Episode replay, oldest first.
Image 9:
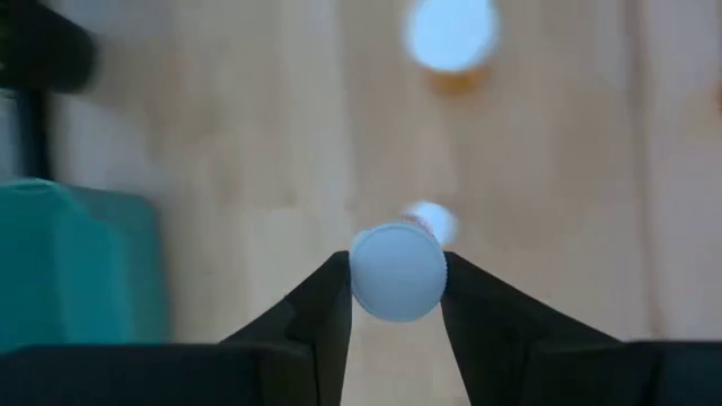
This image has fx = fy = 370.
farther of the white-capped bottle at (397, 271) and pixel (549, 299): pixel (549, 299)
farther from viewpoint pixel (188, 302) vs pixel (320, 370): pixel (188, 302)
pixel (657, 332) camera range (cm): 22.5
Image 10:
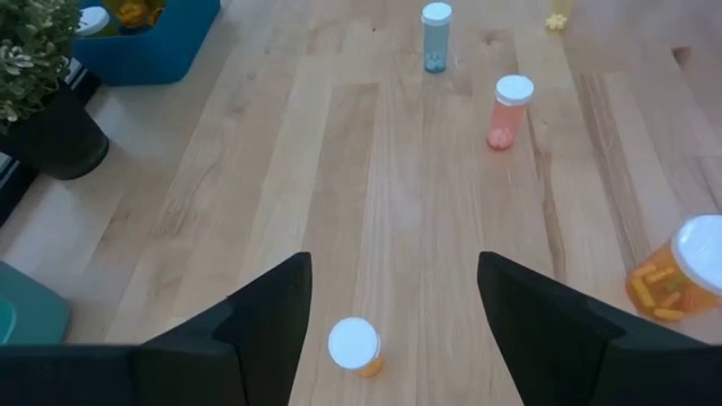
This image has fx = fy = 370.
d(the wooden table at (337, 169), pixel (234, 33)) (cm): 27.2
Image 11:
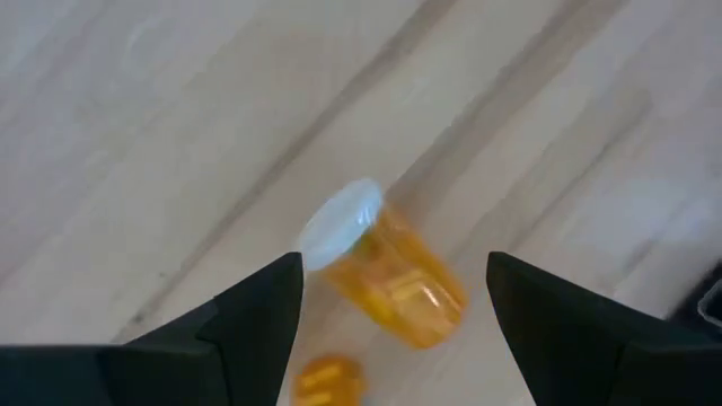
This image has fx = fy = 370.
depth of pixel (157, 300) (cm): 16.5
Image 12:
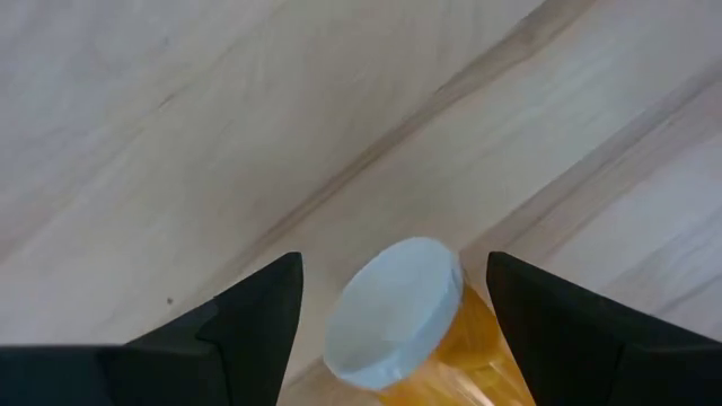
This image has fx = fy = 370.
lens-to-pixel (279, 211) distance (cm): 11.9
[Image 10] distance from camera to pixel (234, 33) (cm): 46.3
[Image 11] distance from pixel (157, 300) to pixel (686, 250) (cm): 29.0
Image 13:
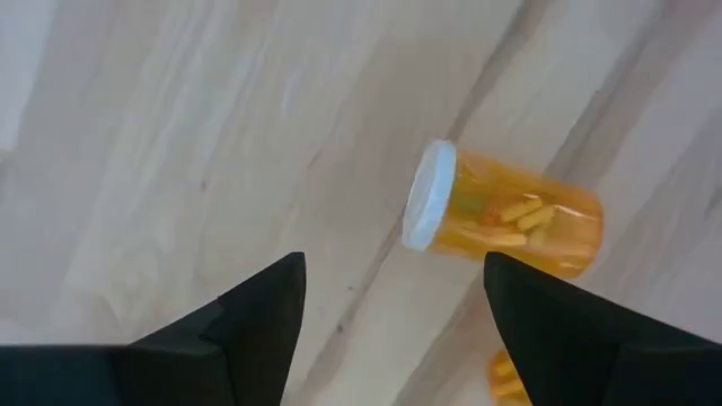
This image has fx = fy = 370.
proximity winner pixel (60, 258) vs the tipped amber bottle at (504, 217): tipped amber bottle at (504, 217)
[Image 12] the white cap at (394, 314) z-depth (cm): 10.0
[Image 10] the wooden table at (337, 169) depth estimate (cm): 32.8
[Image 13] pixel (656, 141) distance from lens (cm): 15.9
